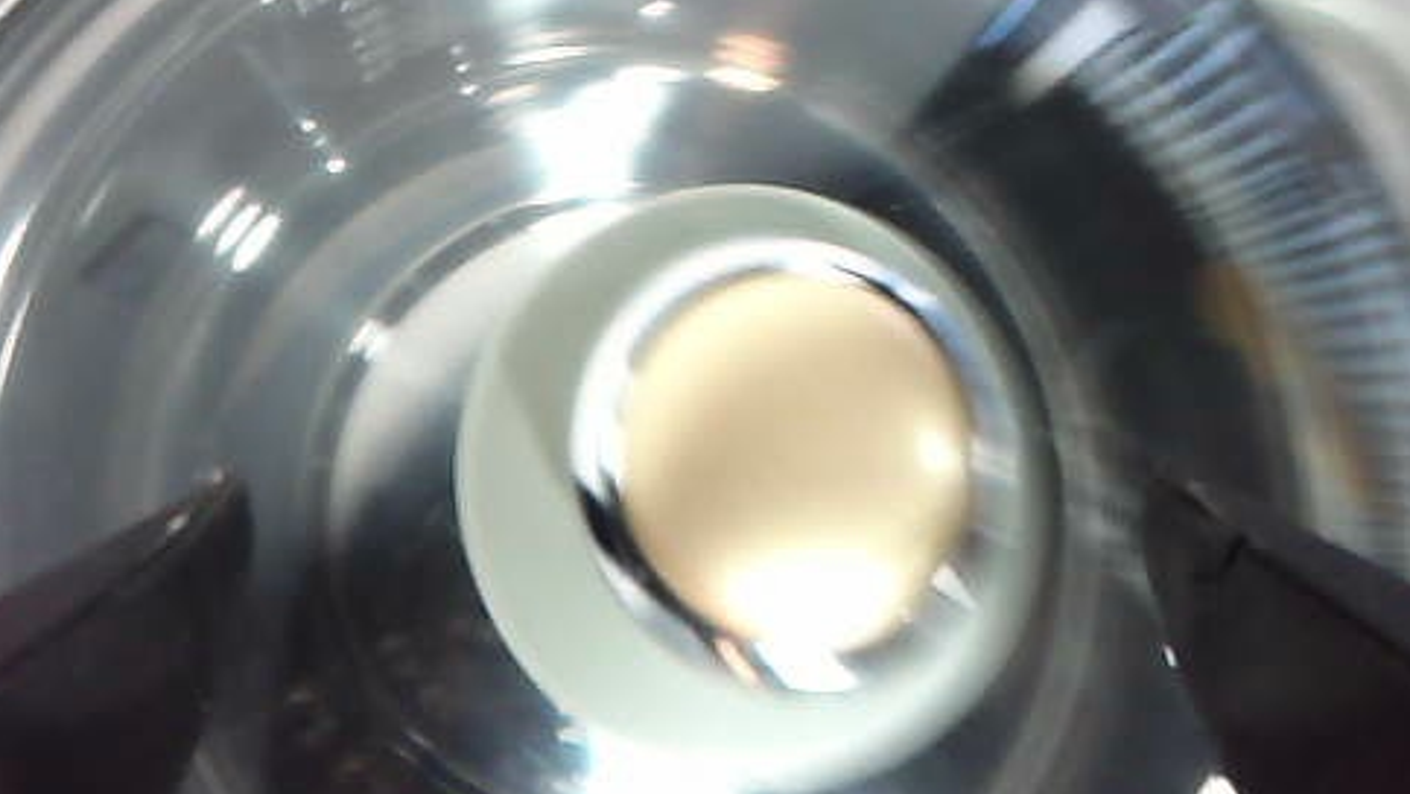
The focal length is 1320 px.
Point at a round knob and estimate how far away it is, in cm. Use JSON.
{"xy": [792, 480], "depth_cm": 14.2}
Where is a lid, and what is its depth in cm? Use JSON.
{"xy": [690, 199], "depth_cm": 16.7}
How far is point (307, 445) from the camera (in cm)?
26.8
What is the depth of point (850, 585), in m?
0.140
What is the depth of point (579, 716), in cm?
15.7
